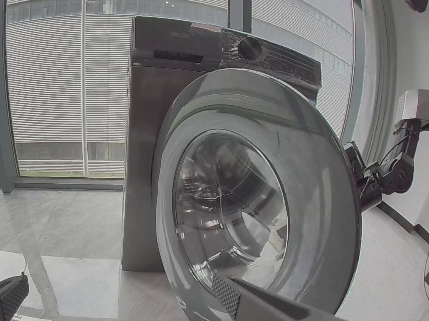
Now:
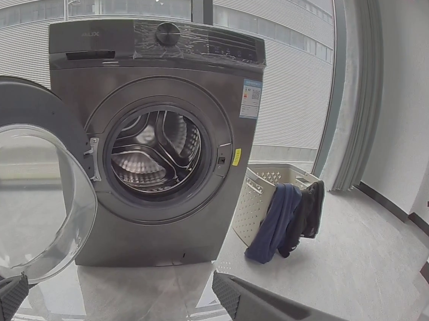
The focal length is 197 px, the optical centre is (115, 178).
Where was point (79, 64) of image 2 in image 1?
[164, 63]
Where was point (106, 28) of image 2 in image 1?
[195, 32]
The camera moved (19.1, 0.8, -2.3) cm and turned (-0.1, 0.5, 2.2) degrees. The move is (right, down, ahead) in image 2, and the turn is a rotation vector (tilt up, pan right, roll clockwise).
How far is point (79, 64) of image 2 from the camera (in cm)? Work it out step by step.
In image 1: (164, 63)
Lens distortion: too large to triangulate
Depth: about 43.7 cm
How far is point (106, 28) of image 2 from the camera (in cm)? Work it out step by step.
In image 1: (195, 32)
Lens distortion: too large to triangulate
Depth: about 39.7 cm
